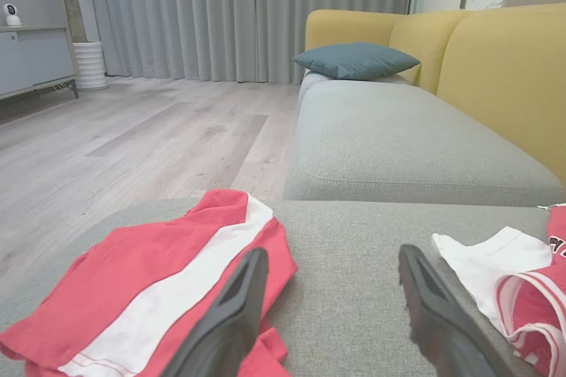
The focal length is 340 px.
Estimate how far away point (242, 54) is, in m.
3.366
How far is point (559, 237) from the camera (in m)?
0.315
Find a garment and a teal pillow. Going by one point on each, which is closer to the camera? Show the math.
Garment: pixel (99, 339), depth: about 20.5 cm
Teal pillow: pixel (345, 61), depth: about 155.5 cm
Depths: 20.5 < 155.5
Closer: garment
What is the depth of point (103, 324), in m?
0.214
